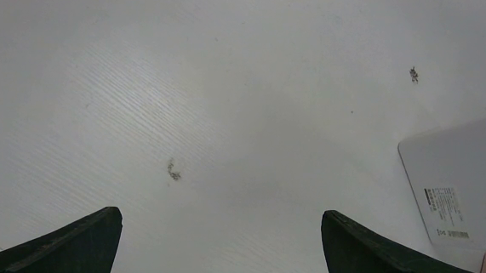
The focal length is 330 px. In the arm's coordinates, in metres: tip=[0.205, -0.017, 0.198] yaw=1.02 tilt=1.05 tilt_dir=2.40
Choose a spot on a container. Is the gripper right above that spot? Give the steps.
Container: at (461, 194)
Spot straight below the gripper: (165, 219)
Offset right in the image ≈ 0.314 m
Offset up in the image ≈ 0.029 m
Image right, in the arm's axes = (cos(yaw), sin(yaw)) = (cos(1.02), sin(1.02)) = (0.523, 0.852)
Image up, in the arm's axes = (-sin(yaw), cos(yaw)) = (-0.852, 0.523)
Move = offset right × image right + offset up × image up = 0.314 × (0.523, 0.852) + 0.029 × (-0.852, 0.523) = (0.140, 0.283) m
Goal = tip + move = (0.205, -0.017) + (0.140, 0.283) = (0.345, 0.266) m
Distance to move = √(0.140² + 0.283²) = 0.316 m
Lined up (within 0.02 m)? 0.316 ≥ 0.02, so no
